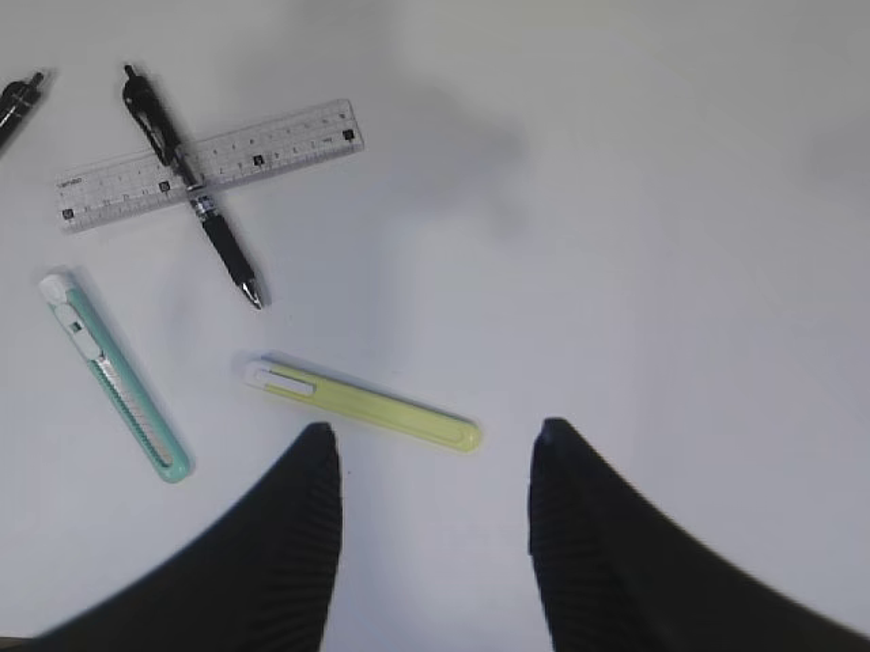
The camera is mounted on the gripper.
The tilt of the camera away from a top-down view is 3°.
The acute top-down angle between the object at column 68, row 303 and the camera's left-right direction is 59°.
